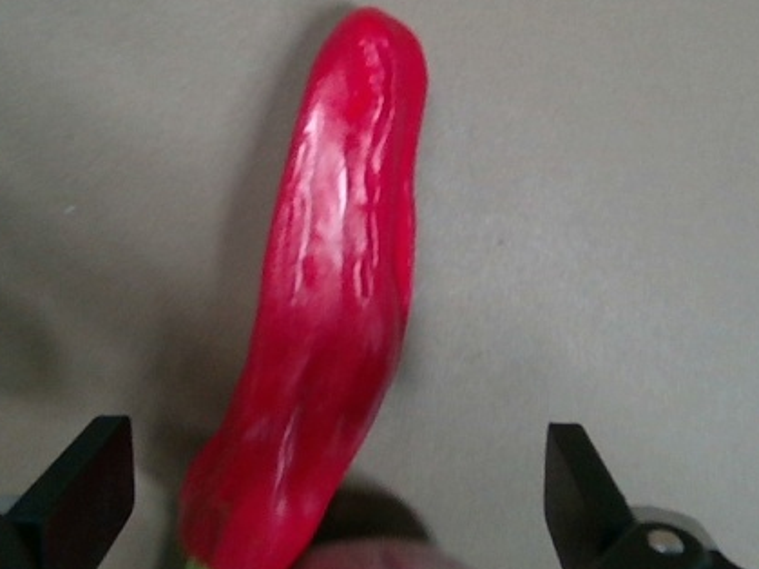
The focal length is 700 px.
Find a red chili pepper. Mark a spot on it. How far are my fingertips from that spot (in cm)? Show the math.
Where the fingertips would meet: at (340, 463), depth ~ 16.4 cm
Red chili pepper: at (259, 488), depth ~ 14.8 cm
Forward = object depth - fingertip depth = 14.8 - 16.4 = -1.6 cm
Right of the fingertips ~ -1.6 cm
Down from the fingertips ~ -0.1 cm
Total distance = sqrt(forward**2 + right**2 + down**2) = sqrt((-1.6)**2 + (-1.6)**2 + (-0.1)**2) = 2.3 cm
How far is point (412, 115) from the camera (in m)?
0.154
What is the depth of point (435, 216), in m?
0.184
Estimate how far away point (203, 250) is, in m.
0.170
